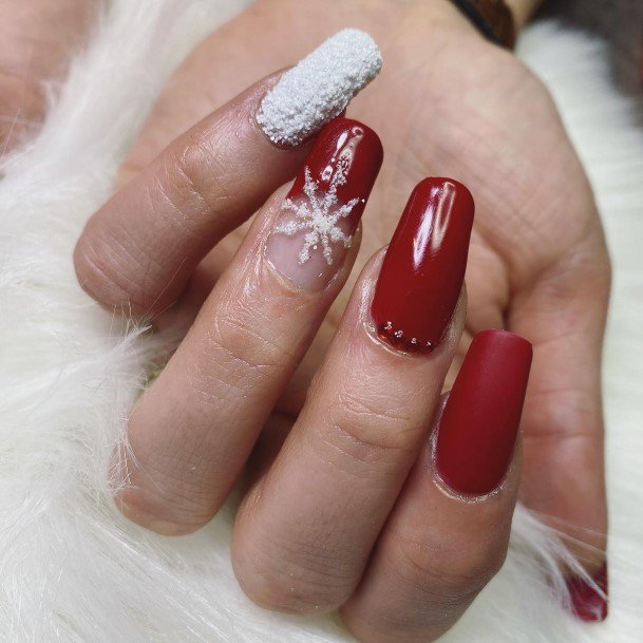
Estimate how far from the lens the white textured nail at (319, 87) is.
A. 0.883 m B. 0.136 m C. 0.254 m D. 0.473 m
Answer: B.
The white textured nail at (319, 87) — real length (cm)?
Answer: 2.0 cm
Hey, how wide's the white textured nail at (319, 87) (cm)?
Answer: 0.9 cm
